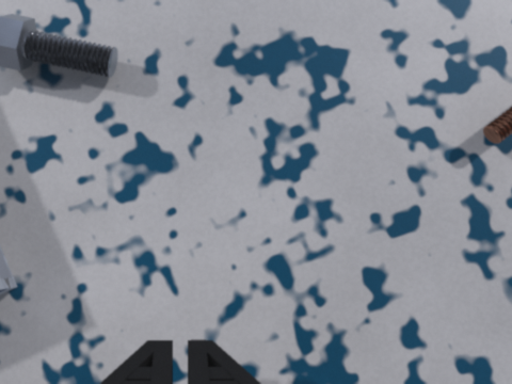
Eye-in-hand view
- Lateral offset, tool tip to the bolt at <34, 46> in centimetres?
- Left by 2.8 centimetres.
- I'm aiming for the point at <35, 371>: left or right from here?
- Left.
- Which direction along the image's vertical axis must the gripper shift to point at the bolt at <34, 46>?
- Up.
- Measured only along the gripper's pointing direction, how far away from the fingertips is the bolt at <34, 46> in centimetres?
- 3.0 centimetres.
- How far forward is the point at <16, 218>, measured from the fingertips along where the gripper points in centimetres?
- 2.4 centimetres.
